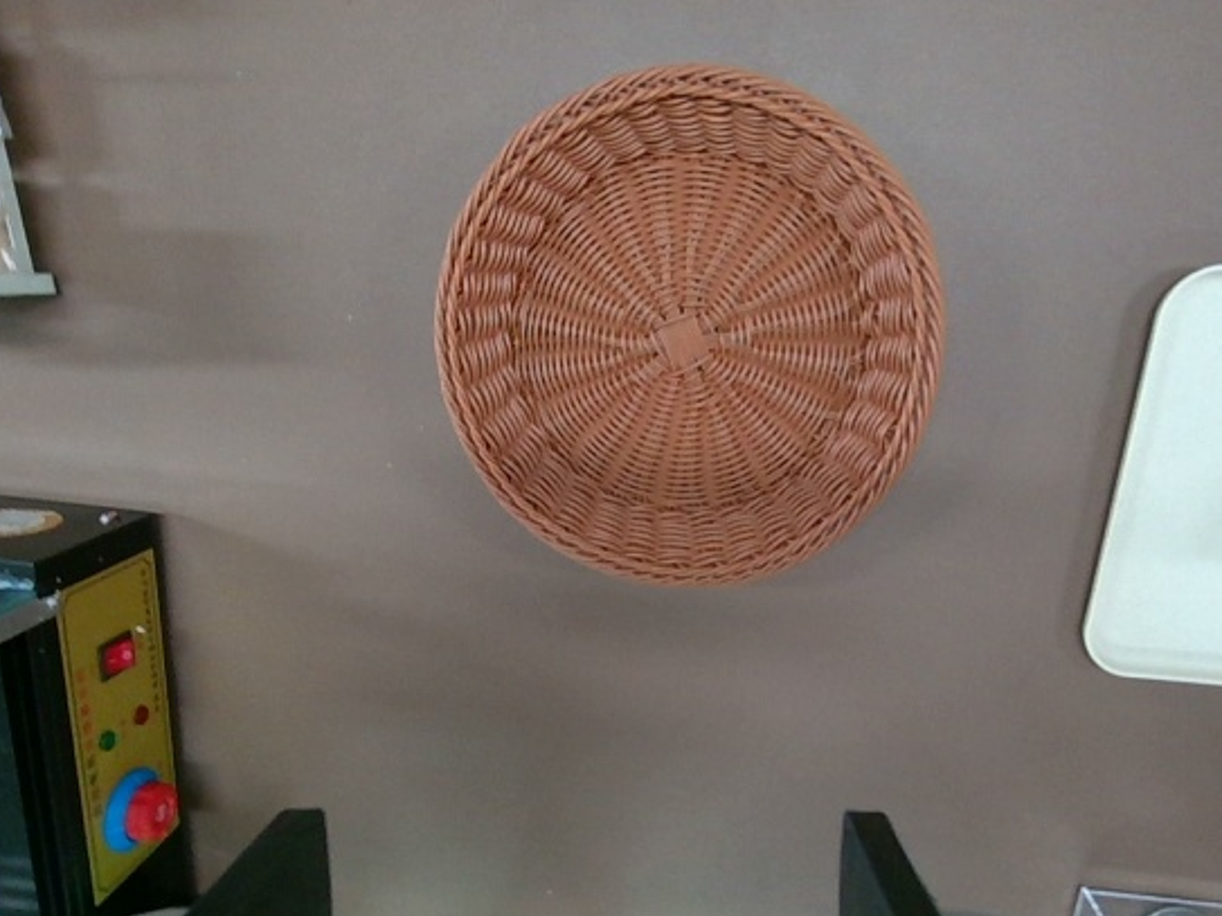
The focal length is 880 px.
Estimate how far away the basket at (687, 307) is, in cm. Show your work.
Physical span ≈ 28.7 cm
Edges: (689, 66), (689, 584)
Span in the image = 584 − 66 = 518 px
Depth = focal length × physical span / span in the image = 880 × 28.7 / 518 = 48.8 cm
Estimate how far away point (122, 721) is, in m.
0.590
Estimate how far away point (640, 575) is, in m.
0.538
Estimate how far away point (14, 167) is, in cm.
55.6
